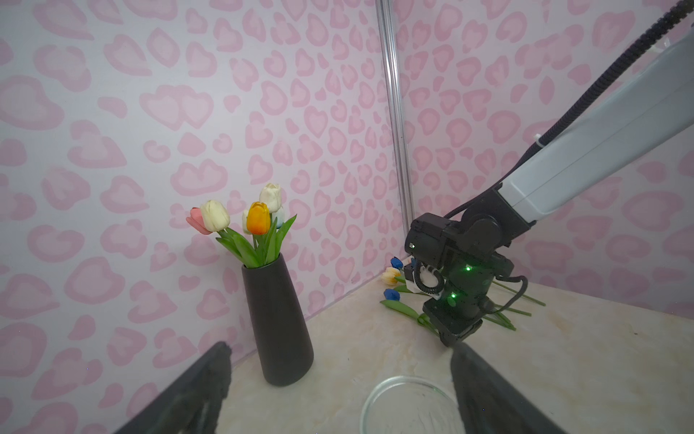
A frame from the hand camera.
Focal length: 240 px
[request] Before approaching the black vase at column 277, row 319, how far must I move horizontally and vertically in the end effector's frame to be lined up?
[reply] 9.9 cm left, 24.2 cm down
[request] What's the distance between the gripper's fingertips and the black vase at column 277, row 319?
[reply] 35.2 cm
